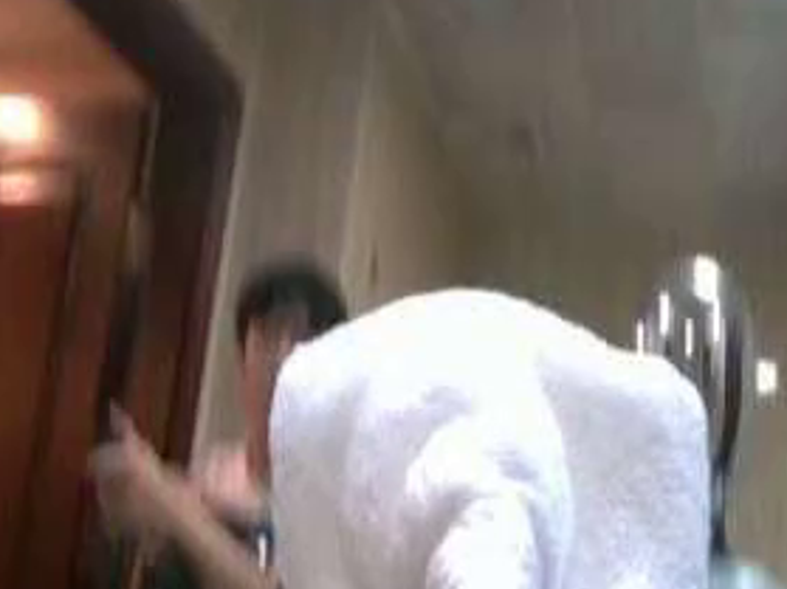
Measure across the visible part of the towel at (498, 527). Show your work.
Actual span ≈ 10.3 cm
Endpoints: (275, 527), (706, 527)
Span in pixels = 706 − 275 = 431 px
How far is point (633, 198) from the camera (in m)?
2.621
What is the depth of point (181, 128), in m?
2.007
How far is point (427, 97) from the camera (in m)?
2.364
